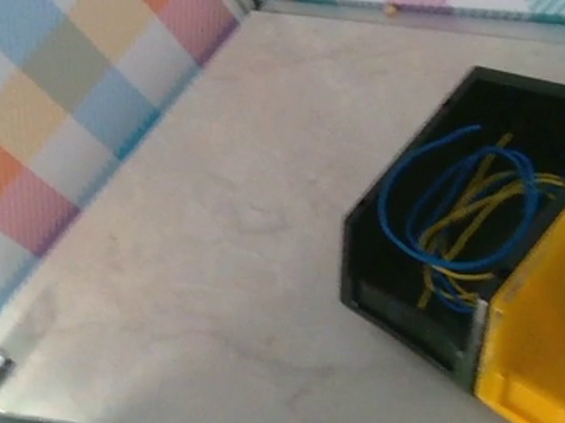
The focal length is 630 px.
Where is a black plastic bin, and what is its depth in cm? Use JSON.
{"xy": [562, 125], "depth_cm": 38.6}
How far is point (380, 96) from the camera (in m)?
0.588
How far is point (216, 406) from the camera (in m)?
0.499
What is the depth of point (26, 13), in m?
0.743
